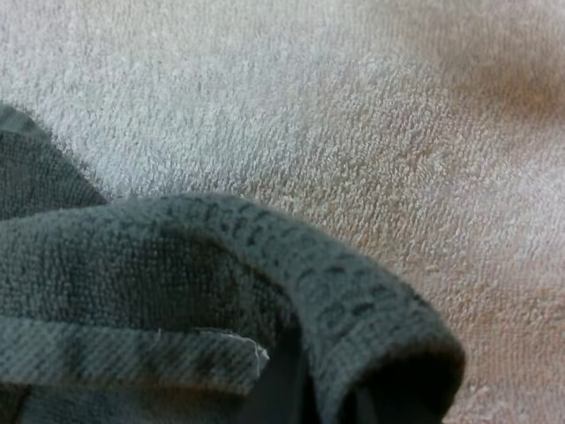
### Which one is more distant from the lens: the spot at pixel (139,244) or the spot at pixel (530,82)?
The spot at pixel (530,82).

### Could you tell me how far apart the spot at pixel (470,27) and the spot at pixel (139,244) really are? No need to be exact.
163 mm.

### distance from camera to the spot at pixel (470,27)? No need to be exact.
227 mm.

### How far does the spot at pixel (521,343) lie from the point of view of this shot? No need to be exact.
217 mm.

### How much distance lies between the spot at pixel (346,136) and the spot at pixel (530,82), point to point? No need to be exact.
79 mm.

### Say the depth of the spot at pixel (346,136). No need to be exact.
225 mm.

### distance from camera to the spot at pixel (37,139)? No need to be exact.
223 mm.

